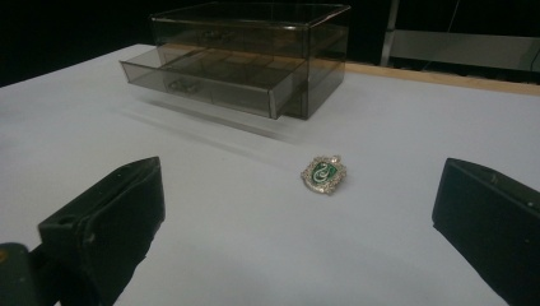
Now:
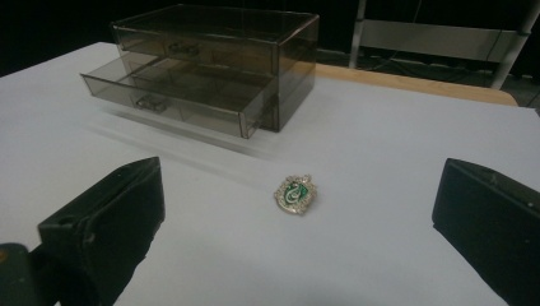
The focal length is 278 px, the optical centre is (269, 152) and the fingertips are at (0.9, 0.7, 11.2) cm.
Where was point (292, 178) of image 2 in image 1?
[321, 158]
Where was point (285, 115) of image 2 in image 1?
[314, 104]
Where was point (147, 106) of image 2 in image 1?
[179, 88]
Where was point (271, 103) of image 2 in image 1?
[301, 89]
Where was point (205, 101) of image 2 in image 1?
[235, 82]
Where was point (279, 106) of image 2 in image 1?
[308, 92]
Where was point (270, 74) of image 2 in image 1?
[301, 58]
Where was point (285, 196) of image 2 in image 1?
[313, 176]
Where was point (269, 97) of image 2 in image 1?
[298, 83]
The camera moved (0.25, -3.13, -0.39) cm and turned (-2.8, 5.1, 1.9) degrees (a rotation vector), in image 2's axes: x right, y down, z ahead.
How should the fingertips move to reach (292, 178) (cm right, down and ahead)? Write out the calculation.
In image 1: (321, 158)
Lens distortion: small
With the camera's turn undone = (321, 158) rotated by (2.8, -5.1, -1.9) degrees = (296, 143)
Parallax in y = 143 - 178 = -35 px
Pixels from centre = 143 - 152 = -9 px
Depth = (focal length * move down - pixels from centre * move ahead) / parallax = (278 * (-3.13) - (-9) * (-0.39)) / (-35) = (-870.14 - 3.51) / (-35) = -873.65 / (-35) = 25.0 cm
Right of the camera = (x - centre x) * depth / focal length = (292 - 269) * 25.0 / 278 = 2.1 cm
Down from the camera = (y - centre y) * depth / focal length = (178 - 152) * 25.0 / 278 = 2.3 cm
Offset = (right, down, depth) - fingertips = (2.1, 2.3, 25.0) - (0.9, 0.7, 11.2) = (1.2, 1.6, 13.8) cm
Between the fingers? no
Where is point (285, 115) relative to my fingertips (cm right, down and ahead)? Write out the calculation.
In image 1: (314, 104)
Lens distortion: small
With the camera's turn undone = (314, 104) rotated by (2.8, -5.1, -1.9) degrees = (287, 89)
Parallax in y = 89 - 115 = -26 px
Pixels from centre = 89 - 152 = -63 px
Depth = (focal length * move down - pixels from centre * move ahead) / parallax = (278 * (-3.13) - (-63) * (-0.39)) / (-26) = (-870.14 - 24.57) / (-26) = -894.71 / (-26) = 34.4 cm
Right of the camera = (x - centre x) * depth / focal length = (285 - 269) * 34.4 / 278 = 2.0 cm
Down from the camera = (y - centre y) * depth / focal length = (115 - 152) * 34.4 / 278 = -4.6 cm
Offset = (right, down, depth) - fingertips = (2.0, -4.6, 34.4) - (0.9, 0.7, 11.2) = (1.1, -5.3, 23.2) cm
Between the fingers? no
